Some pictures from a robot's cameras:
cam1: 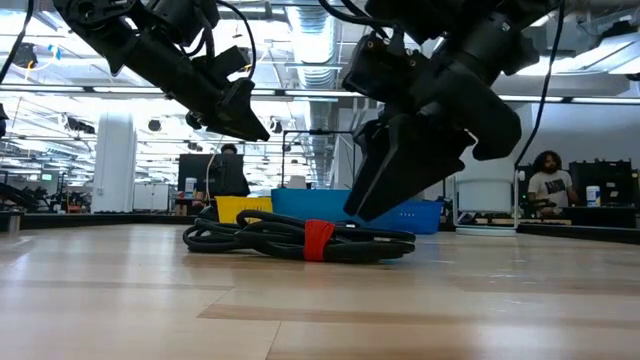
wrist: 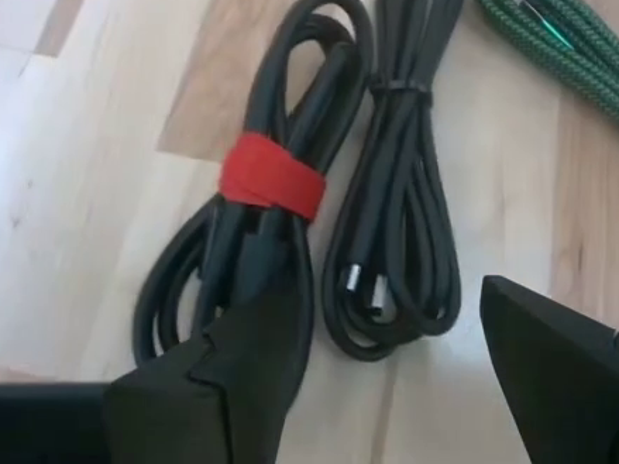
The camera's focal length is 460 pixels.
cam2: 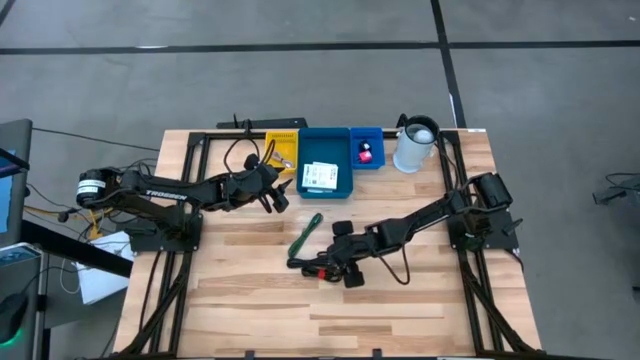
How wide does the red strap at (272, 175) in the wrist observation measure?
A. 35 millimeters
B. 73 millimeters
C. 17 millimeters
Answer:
C. 17 millimeters
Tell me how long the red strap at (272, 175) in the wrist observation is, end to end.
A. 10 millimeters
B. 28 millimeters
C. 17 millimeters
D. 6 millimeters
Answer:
B. 28 millimeters
